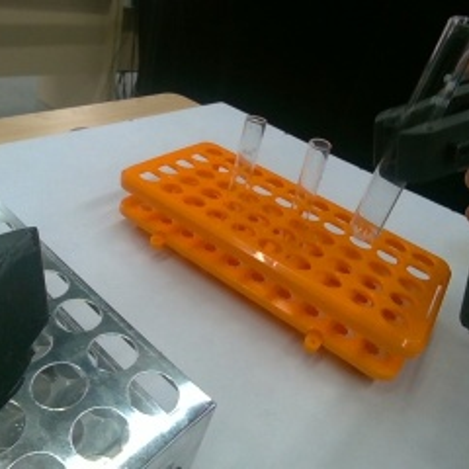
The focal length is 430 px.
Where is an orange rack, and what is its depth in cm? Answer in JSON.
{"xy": [354, 292], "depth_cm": 27.3}
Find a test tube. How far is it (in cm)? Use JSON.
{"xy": [464, 34], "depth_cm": 16.5}
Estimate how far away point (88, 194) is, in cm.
38.5
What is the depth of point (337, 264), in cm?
29.9
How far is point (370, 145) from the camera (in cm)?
113.7
